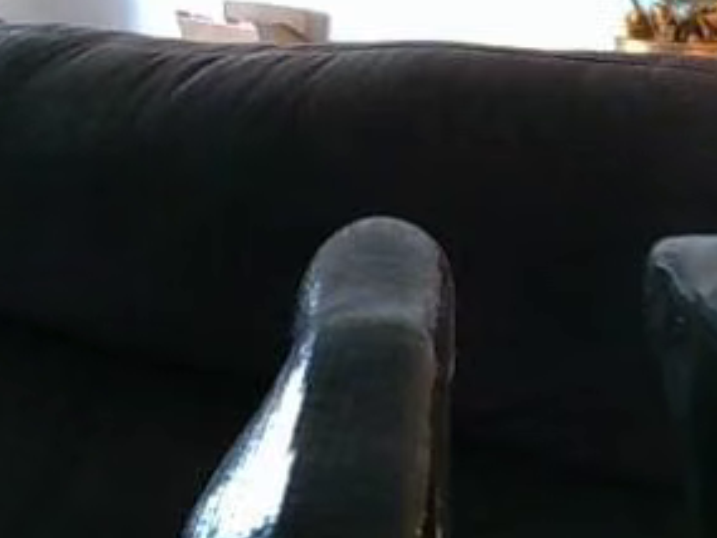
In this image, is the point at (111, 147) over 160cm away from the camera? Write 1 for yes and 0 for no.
0
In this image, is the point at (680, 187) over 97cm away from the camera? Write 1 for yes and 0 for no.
0
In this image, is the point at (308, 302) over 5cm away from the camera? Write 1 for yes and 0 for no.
1
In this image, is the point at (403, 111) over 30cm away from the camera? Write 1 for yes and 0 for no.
1
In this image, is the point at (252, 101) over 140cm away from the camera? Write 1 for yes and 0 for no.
0
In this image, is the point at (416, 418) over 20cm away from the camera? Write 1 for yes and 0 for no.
0
